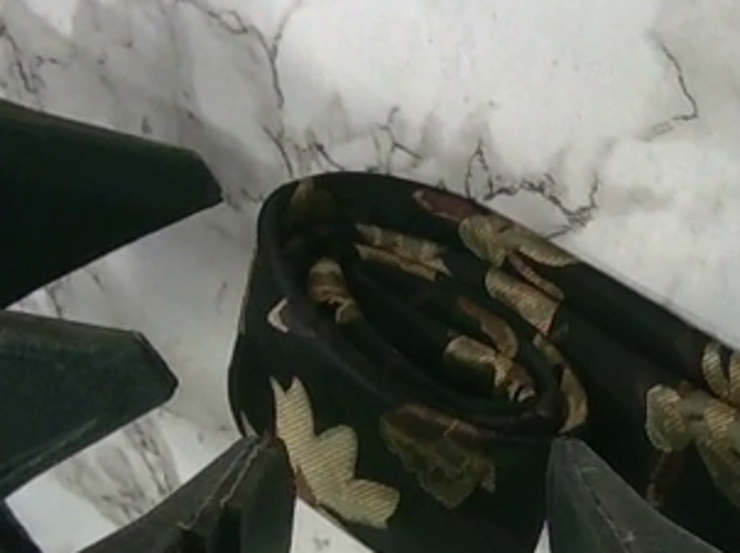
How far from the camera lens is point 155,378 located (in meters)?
0.162

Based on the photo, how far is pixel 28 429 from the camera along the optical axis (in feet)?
0.538

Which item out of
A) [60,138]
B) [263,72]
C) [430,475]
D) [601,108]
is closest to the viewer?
[430,475]

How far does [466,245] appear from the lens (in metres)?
0.194

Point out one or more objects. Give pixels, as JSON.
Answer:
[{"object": "tie", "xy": [702, 426]}]

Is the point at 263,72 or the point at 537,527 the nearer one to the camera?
the point at 537,527

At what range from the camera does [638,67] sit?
0.174m

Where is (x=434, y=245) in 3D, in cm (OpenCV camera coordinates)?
(1.3, -0.6, 19.7)

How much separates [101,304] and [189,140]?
0.069m

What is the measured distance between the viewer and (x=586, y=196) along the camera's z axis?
0.602 feet

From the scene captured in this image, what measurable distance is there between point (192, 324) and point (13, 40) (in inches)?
4.76

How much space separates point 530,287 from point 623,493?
0.079 metres

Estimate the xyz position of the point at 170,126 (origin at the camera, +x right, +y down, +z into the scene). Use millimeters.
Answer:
(-54, -41, 271)

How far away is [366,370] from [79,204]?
98mm

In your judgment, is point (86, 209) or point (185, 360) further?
point (185, 360)

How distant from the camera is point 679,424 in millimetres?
161

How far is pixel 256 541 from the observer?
12.3 centimetres

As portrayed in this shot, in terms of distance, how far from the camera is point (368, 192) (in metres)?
0.201
